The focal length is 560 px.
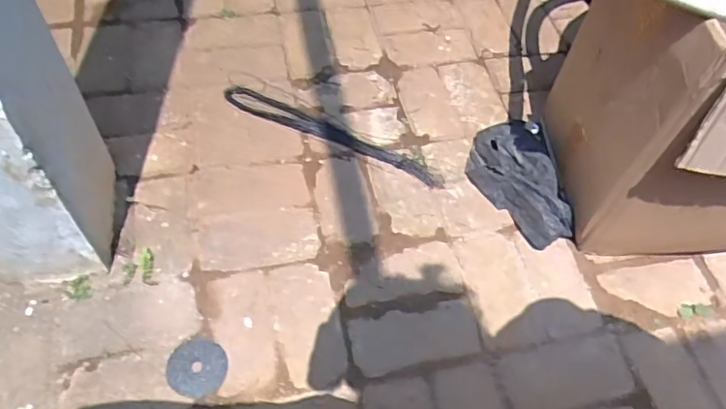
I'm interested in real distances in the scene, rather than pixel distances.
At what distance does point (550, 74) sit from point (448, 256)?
1.890 ft

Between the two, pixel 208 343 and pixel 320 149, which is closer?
pixel 208 343

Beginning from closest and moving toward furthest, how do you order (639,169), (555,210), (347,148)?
(639,169) → (555,210) → (347,148)

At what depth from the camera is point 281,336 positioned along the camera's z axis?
0.890m

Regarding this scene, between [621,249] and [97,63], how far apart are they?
3.588 ft

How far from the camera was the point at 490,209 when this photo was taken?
106.4cm

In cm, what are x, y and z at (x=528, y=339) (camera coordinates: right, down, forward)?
(26.9, 22.0, 92.2)

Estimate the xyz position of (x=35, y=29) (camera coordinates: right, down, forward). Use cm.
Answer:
(-43.6, -23.3, 75.2)

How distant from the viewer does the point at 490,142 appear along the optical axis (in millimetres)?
1115

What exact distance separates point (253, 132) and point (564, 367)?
71.8 centimetres

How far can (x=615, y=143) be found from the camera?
2.793 ft

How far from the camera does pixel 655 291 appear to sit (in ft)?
3.272

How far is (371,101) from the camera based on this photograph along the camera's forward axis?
1212 mm

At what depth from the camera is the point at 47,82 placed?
0.777m

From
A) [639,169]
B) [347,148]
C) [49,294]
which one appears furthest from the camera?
[347,148]

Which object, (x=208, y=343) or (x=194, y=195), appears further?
(x=194, y=195)

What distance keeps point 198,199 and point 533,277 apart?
0.616 m

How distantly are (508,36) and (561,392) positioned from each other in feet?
2.806

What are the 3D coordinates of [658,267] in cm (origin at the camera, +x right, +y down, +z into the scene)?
(53.5, 11.3, 102.3)

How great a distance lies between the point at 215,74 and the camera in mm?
1209

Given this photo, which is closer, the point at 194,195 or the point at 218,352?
the point at 218,352

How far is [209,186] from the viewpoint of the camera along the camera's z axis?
1049 millimetres

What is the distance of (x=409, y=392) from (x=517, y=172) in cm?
45.2
